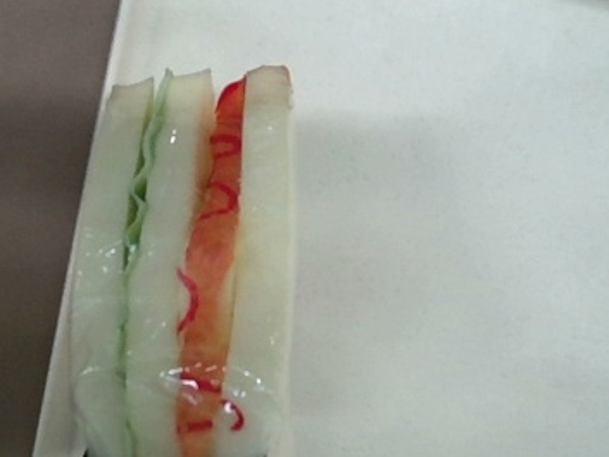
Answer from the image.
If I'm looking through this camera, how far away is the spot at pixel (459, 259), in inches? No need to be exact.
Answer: The spot at pixel (459, 259) sits about 10 in away.
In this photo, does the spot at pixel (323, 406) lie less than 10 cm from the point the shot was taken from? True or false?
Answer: false
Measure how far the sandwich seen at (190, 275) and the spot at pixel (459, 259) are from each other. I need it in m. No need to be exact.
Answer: Straight line: 0.15 m.
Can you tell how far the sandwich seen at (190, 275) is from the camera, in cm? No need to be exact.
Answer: It's roughly 12 cm from the lens.
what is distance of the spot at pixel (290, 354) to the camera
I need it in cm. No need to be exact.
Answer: About 26 cm.
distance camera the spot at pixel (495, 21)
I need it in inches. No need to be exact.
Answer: The depth is 9 in.
